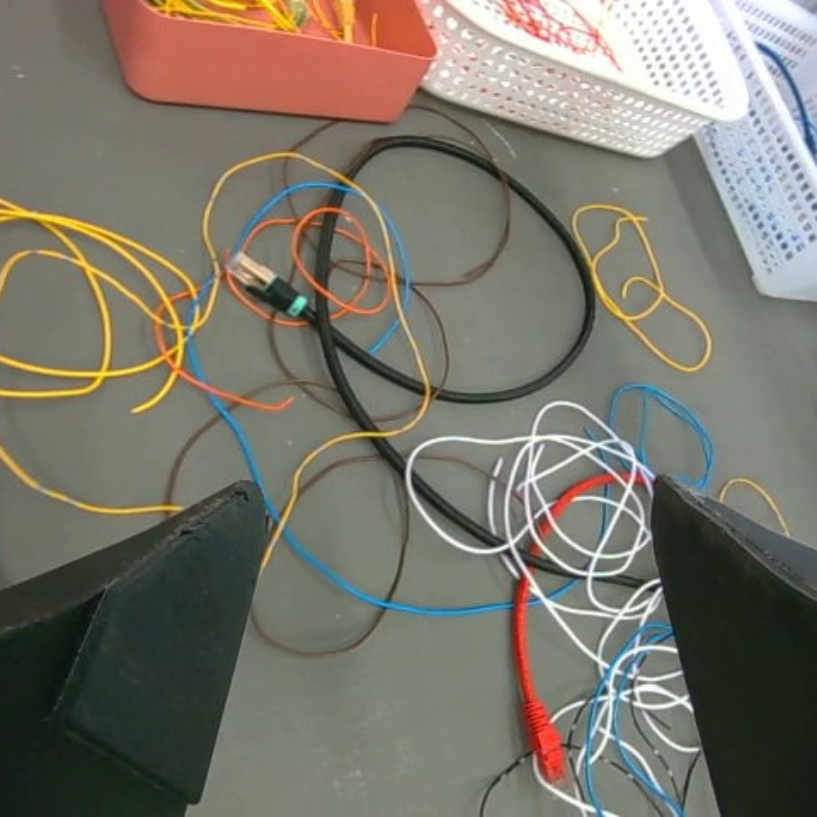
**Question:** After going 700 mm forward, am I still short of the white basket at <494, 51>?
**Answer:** no

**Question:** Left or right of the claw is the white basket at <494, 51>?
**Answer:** right

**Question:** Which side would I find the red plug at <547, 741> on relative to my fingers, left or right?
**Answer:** right

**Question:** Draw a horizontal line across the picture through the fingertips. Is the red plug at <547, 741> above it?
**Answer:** no

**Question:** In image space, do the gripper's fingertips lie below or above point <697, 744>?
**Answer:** above

